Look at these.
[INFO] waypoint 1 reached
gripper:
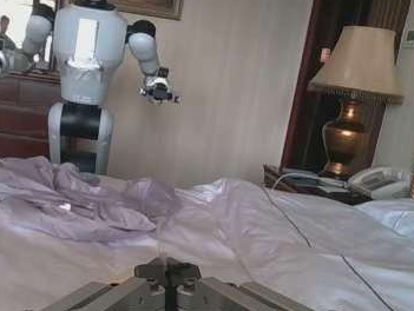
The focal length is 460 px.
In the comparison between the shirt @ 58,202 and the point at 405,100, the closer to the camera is the shirt @ 58,202.
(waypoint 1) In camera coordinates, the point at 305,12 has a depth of 3.54 metres.
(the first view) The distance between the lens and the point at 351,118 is 2.34 metres.
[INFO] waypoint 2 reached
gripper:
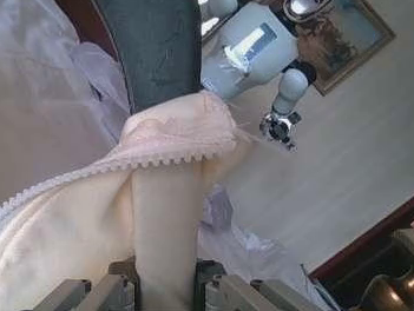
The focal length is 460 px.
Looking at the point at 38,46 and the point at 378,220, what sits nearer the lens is the point at 38,46.
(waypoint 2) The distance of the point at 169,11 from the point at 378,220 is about 3.58 metres.
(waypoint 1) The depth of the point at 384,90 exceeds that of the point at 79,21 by 0.48 metres.
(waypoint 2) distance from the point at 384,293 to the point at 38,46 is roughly 1.90 metres
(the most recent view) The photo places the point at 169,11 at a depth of 0.18 metres.
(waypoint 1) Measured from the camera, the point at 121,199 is 1.11 metres away.
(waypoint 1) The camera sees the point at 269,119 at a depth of 3.64 metres.
